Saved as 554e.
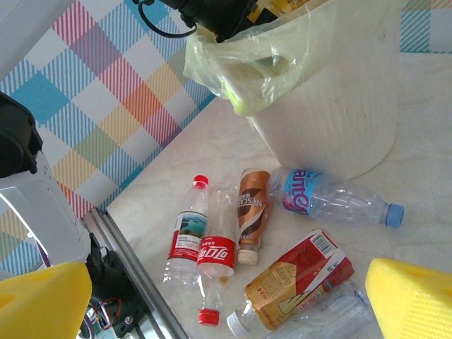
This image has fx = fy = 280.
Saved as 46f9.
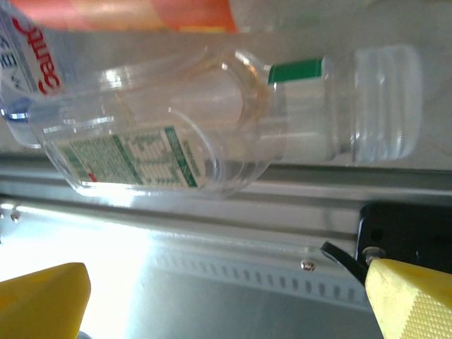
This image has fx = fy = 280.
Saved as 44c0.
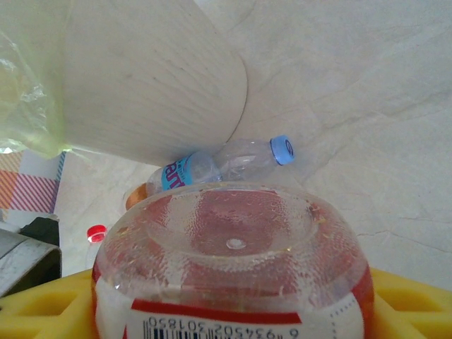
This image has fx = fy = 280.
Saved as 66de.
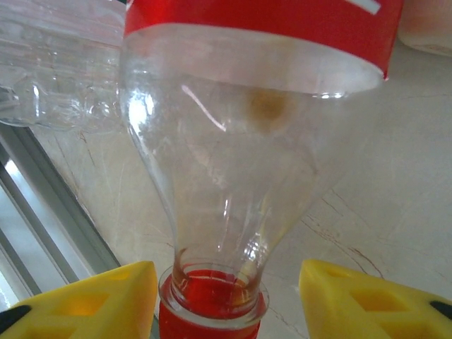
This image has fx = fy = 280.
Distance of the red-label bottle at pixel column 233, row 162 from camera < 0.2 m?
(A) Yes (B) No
(A) Yes
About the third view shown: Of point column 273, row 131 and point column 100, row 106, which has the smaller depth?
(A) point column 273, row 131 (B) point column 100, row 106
(B) point column 100, row 106
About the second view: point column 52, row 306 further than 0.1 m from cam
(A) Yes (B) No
(B) No
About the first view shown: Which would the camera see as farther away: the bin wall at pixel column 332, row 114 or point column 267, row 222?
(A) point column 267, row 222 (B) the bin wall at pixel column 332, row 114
(A) point column 267, row 222
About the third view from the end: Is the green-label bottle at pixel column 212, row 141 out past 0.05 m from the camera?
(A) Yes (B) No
(A) Yes
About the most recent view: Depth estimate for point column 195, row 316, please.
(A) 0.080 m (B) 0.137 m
(A) 0.080 m
